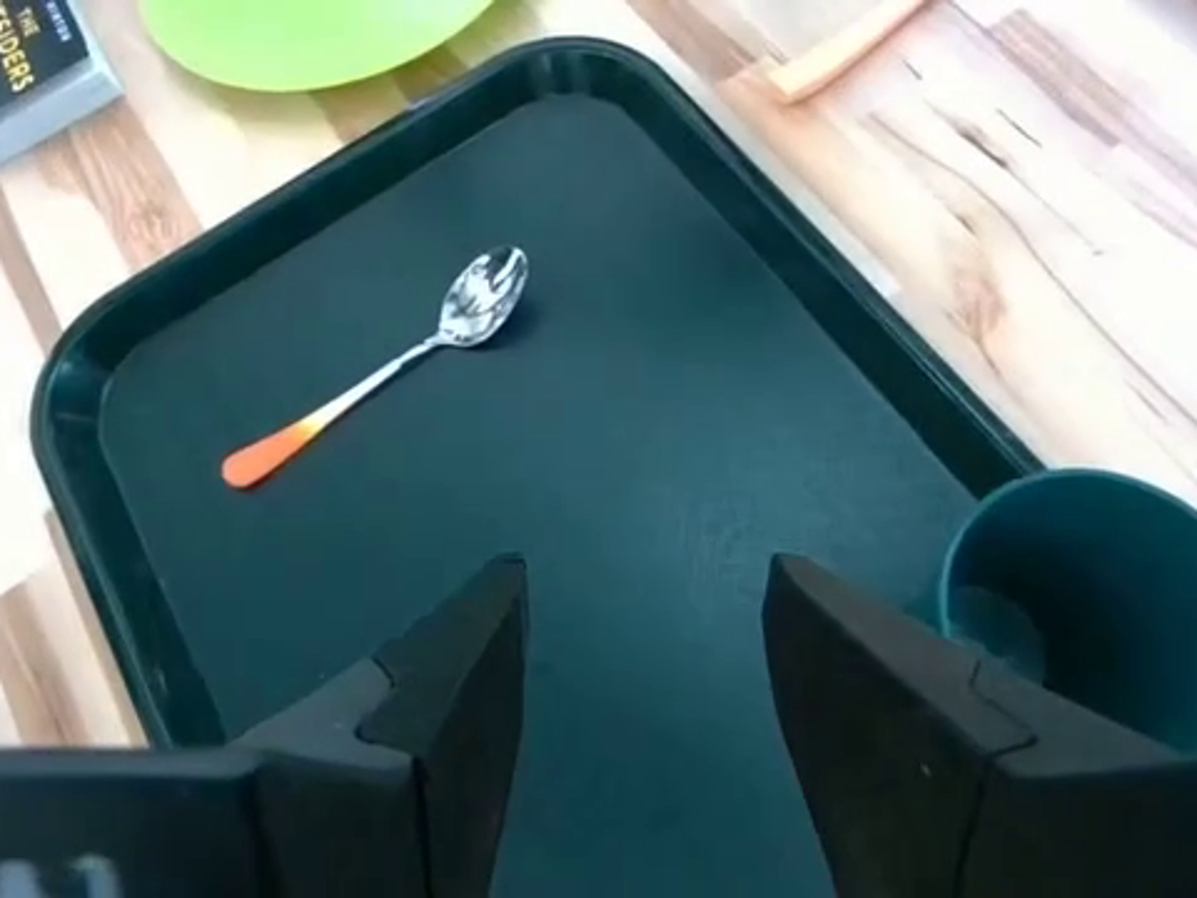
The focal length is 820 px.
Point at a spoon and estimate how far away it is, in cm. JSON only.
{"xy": [482, 295], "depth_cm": 39.2}
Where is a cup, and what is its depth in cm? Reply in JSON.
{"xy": [1098, 587], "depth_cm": 27.2}
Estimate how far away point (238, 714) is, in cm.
34.5
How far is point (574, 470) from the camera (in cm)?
36.3
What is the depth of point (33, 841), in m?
0.035
